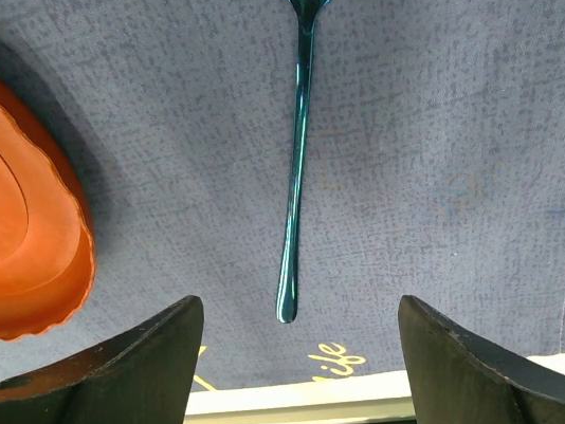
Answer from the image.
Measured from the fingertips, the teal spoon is nine centimetres away.
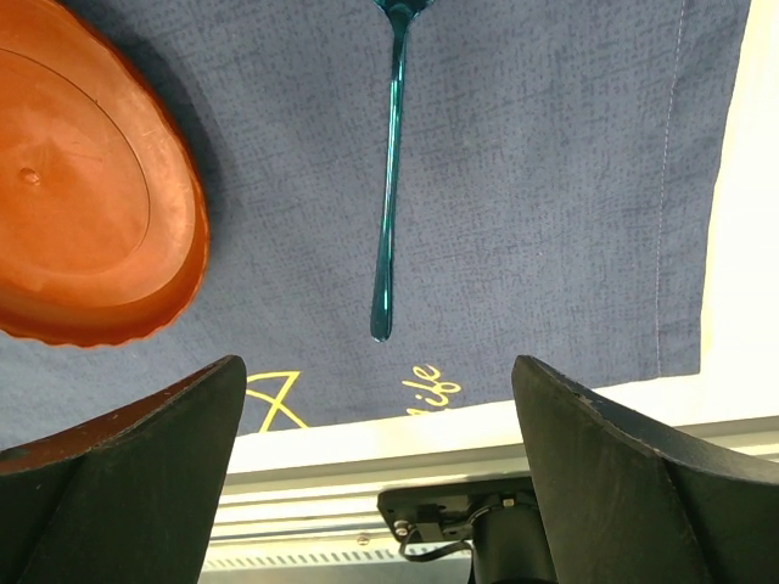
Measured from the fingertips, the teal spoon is twelve centimetres away.
